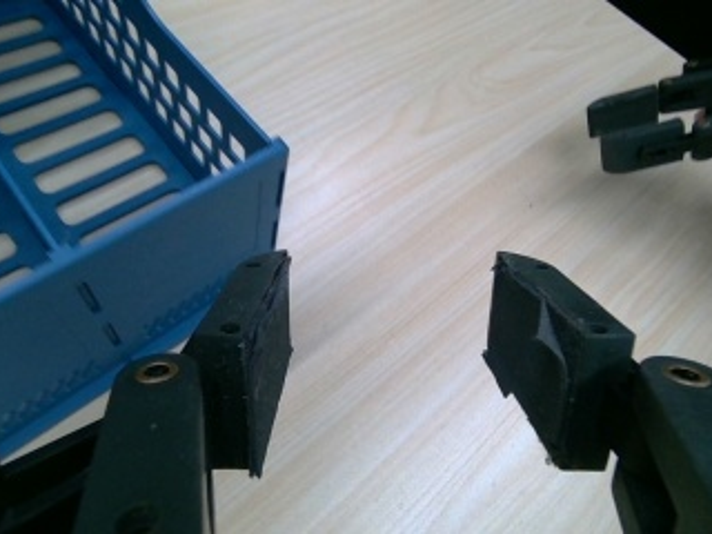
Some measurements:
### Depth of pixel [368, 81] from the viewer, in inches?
Approx. 13.6 in.

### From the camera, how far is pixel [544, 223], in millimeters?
Approx. 311 mm.

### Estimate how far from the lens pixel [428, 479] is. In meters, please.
Approx. 0.219 m.

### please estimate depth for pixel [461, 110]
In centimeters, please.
Approx. 35.1 cm.

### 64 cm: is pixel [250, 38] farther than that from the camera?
No.

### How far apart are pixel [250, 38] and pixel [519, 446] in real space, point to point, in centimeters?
Approx. 31.4 cm.

